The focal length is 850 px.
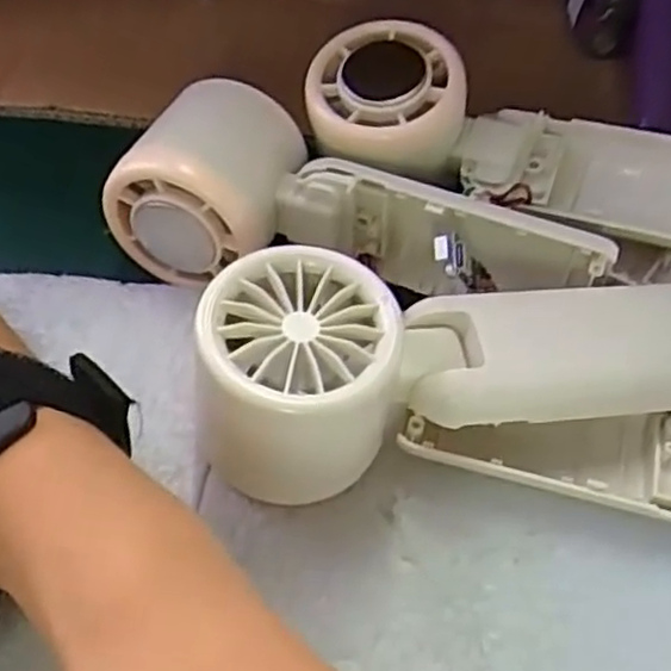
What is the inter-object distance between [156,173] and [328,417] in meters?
0.107

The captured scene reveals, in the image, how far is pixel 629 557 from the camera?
0.240m

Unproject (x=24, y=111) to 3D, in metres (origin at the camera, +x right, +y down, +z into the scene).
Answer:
(-0.130, -0.094, 0.358)

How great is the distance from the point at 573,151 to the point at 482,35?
0.143 meters

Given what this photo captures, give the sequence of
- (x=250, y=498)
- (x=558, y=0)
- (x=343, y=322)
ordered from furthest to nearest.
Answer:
(x=558, y=0)
(x=250, y=498)
(x=343, y=322)

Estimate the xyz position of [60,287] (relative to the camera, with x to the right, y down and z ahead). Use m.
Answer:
(-0.096, -0.017, 0.298)

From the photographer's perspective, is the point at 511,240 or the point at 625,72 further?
the point at 625,72

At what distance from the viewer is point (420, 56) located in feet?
0.977

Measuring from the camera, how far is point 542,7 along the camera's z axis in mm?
413

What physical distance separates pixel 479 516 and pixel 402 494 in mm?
24

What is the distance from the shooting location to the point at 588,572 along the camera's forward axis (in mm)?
239

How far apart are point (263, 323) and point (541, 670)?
119mm

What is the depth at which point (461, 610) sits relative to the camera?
23.2 cm

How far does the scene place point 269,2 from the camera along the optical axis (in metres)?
0.426

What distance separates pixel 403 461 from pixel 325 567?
3.9cm

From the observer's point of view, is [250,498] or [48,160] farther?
[48,160]

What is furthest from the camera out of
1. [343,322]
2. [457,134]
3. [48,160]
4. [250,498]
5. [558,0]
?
[558,0]

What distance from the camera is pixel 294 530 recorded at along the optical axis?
245mm

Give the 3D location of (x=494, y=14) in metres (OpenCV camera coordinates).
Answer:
(0.079, -0.160, 0.422)

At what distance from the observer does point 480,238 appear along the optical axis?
0.273 m

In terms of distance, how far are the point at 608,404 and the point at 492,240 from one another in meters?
0.064

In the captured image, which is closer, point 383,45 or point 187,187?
point 187,187

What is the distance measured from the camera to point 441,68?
30.3cm
